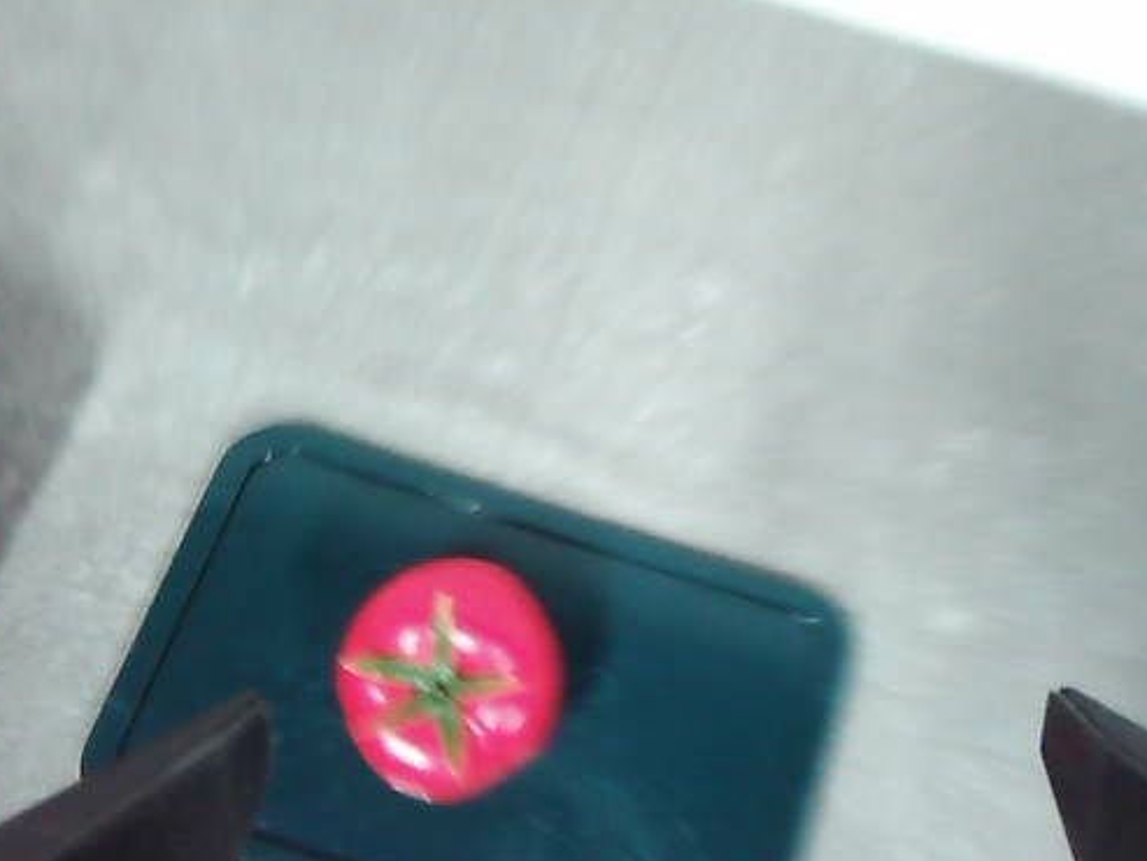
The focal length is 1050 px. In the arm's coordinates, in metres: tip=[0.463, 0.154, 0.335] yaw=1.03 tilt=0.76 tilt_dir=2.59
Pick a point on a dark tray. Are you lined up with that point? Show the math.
Dark tray: pixel (629, 859)
Spot straight below the gripper: (640, 849)
Gap right in the image ≈ -0.005 m
Gap up in the image ≈ -0.004 m
Image right, in the arm's axes = (cos(yaw), sin(yaw)) = (cos(1.03), sin(1.03)) = (0.515, 0.857)
Image up, in the arm's axes = (-sin(yaw), cos(yaw)) = (-0.857, 0.515)
Move = gap right × image right + gap up × image up = -0.005 × (0.515, 0.857) + (-0.004) × (-0.857, 0.515) = (0.001, -0.006) m
Target = tip + move = (0.463, 0.154) + (0.001, -0.006) = (0.464, 0.148) m
Distance to move = √(0.001² + (-0.006)²) = 0.006 m
Lined up (within 0.02 m)? 0.006 < 0.02, so yes
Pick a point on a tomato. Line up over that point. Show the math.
Tomato: pixel (447, 657)
Spot straight below the gripper: (640, 849)
Gap right in the image ≈ -0.064 m
Gap up in the image ≈ 0.055 m
Image right, in the arm's axes = (cos(yaw), sin(yaw)) = (cos(1.03), sin(1.03)) = (0.515, 0.857)
Image up, in the arm's axes = (-sin(yaw), cos(yaw)) = (-0.857, 0.515)
Move = gap right × image right + gap up × image up = -0.064 × (0.515, 0.857) + 0.055 × (-0.857, 0.515) = (-0.080, -0.027) m
Target = tip + move = (0.463, 0.154) + (-0.080, -0.027) = (0.383, 0.127) m
Distance to move = √((-0.080)² + (-0.027)²) = 0.084 m
Lined up before the move (within 0.02 m)? 0.084 ≥ 0.02, so no
